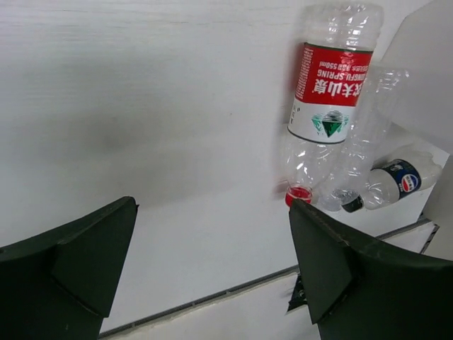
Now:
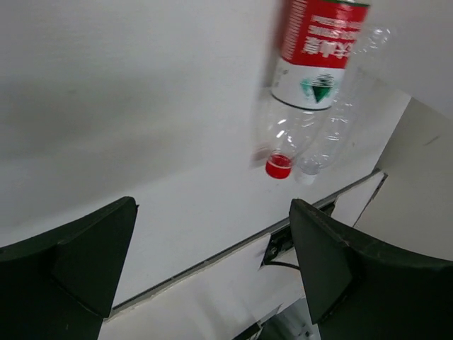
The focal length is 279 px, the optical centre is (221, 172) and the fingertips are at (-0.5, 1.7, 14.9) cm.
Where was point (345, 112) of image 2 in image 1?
[362, 149]
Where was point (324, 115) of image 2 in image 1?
[337, 149]
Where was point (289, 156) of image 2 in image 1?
[307, 188]
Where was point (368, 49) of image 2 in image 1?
[380, 89]
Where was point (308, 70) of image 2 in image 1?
[318, 107]
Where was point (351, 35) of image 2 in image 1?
[355, 77]
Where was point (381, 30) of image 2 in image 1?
[391, 72]
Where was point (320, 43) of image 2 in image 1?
[327, 84]
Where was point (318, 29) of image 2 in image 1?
[325, 72]
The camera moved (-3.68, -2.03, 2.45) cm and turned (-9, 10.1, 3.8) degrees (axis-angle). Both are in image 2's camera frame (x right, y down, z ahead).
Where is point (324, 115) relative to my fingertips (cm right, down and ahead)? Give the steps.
Same point in image 1: (337, 149)
Lens distortion: small
Corrected for the turn = (337, 149) rotated by (9, -10.1, -3.8) degrees = (282, 100)
Shift in x = 282 - 324 = -42 px
Pixels from centre = 282 - 221 = 61 px
Depth = (focal length * move right - pixels from centre * move ahead) / shift = (279 * (-3.68) - 61 * 2.45) / (-42) = (-1026.72 - 149.45) / (-42) = -1176.17 / (-42) = 28.0 cm
Right of the camera = (x - centre x) * depth / focal length = (324 - 221) * 28.0 / 279 = 10.3 cm
Down from the camera = (y - centre y) * depth / focal length = (115 - 172) * 28.0 / 279 = -5.7 cm
Offset = (right, down, depth) - fingertips = (10.3, -5.7, 28.0) - (-0.5, 1.7, 14.9) = (10.8, -7.4, 13.1) cm
If I closed now, would that point be between the fingertips? no
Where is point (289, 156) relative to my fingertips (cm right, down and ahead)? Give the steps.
Same point in image 1: (307, 188)
Lens distortion: small
Corrected for the turn = (307, 188) rotated by (9, -10.1, -3.8) degrees = (255, 140)
Shift in x = 255 - 289 = -34 px
Pixels from centre = 255 - 221 = 34 px
Depth = (focal length * move right - pixels from centre * move ahead) / shift = (279 * (-3.68) - 34 * 2.45) / (-34) = (-1026.72 - 83.3) / (-34) = -1110.02 / (-34) = 32.6 cm
Right of the camera = (x - centre x) * depth / focal length = (289 - 221) * 32.6 / 279 = 7.9 cm
Down from the camera = (y - centre y) * depth / focal length = (156 - 172) * 32.6 / 279 = -1.9 cm
Offset = (right, down, depth) - fingertips = (7.9, -1.9, 32.6) - (-0.5, 1.7, 14.9) = (8.4, -3.6, 17.7) cm
If I closed now, would that point be between the fingertips? no
